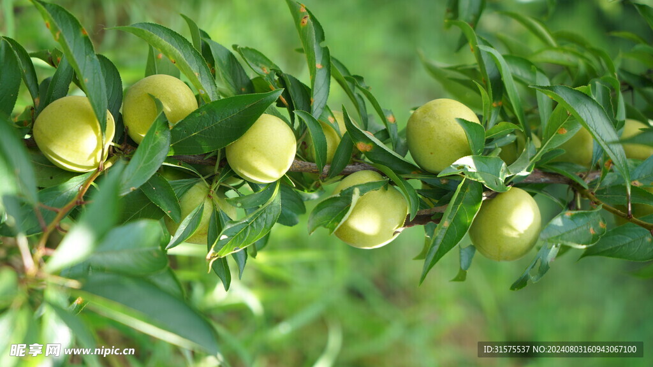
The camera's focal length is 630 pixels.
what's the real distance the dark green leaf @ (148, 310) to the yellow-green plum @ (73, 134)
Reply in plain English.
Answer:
About 12.7 centimetres, straight-line.
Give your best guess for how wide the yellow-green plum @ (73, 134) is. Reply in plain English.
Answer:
About 4.5 centimetres across.
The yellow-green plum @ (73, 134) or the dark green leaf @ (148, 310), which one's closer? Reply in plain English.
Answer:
Going with the dark green leaf.
